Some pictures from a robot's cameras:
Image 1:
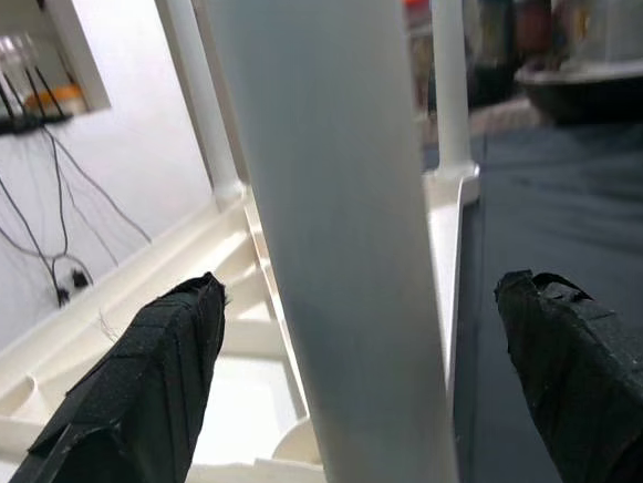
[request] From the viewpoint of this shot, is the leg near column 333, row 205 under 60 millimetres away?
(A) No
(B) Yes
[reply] A
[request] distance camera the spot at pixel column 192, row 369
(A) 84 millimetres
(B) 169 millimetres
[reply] A
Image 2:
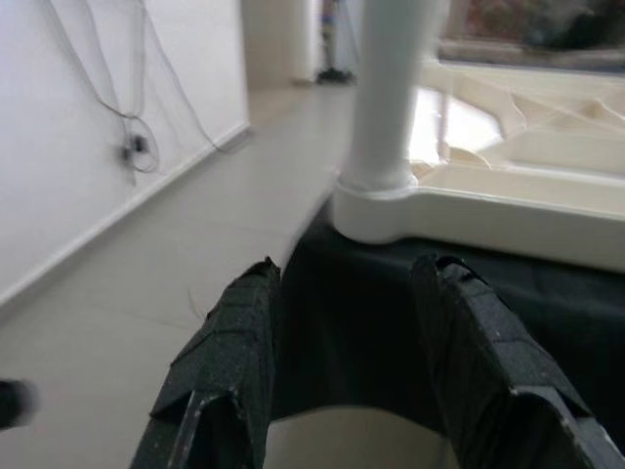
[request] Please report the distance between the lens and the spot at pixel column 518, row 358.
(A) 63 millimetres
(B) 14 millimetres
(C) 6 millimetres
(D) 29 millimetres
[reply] A
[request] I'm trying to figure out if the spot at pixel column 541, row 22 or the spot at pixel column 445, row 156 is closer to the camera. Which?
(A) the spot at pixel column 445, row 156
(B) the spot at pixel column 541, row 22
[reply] A
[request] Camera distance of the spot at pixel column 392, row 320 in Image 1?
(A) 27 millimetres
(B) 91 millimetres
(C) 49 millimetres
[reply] B
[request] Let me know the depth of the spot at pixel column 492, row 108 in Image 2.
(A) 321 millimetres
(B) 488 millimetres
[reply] B
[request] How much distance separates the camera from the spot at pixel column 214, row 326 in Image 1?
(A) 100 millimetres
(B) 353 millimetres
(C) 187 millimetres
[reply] A
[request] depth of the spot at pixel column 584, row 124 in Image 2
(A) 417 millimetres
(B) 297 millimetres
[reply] A
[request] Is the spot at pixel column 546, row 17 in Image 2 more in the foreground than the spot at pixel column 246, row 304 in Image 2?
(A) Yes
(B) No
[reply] B
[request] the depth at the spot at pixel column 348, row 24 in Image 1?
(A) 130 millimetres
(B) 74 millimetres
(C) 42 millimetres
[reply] B
